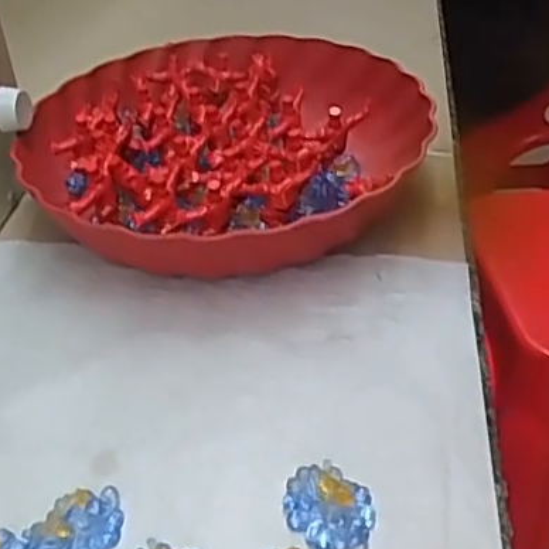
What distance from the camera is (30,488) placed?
1.061 ft

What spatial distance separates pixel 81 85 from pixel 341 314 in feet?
0.81

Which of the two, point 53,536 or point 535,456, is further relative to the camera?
point 535,456

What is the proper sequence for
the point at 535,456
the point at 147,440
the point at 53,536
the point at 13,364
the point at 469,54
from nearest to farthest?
the point at 53,536 → the point at 147,440 → the point at 13,364 → the point at 535,456 → the point at 469,54

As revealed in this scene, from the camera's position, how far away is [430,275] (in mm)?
417

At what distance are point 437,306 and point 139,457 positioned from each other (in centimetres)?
16.3

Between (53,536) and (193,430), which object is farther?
(193,430)

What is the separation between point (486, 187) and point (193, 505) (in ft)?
3.43

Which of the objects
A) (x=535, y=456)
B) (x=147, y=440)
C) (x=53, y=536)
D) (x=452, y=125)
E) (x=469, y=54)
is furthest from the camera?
(x=469, y=54)

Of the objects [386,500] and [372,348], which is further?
[372,348]

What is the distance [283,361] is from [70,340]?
0.344 feet

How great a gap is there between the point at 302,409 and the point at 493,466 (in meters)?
0.08

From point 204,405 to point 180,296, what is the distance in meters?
0.08

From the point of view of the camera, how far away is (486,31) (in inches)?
45.27

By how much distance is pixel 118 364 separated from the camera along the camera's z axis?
372mm

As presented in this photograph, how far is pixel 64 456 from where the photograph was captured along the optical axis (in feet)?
1.10

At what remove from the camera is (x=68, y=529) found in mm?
304

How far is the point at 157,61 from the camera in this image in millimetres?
526

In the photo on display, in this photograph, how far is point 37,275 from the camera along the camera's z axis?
1.419ft

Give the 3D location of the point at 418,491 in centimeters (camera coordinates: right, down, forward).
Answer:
(5.5, 8.4, 31.1)

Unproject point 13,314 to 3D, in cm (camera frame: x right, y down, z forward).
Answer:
(-13.3, 2.1, 40.4)

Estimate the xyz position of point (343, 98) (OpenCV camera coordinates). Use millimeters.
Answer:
(45, -116, 523)

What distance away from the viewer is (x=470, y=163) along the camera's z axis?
4.000ft
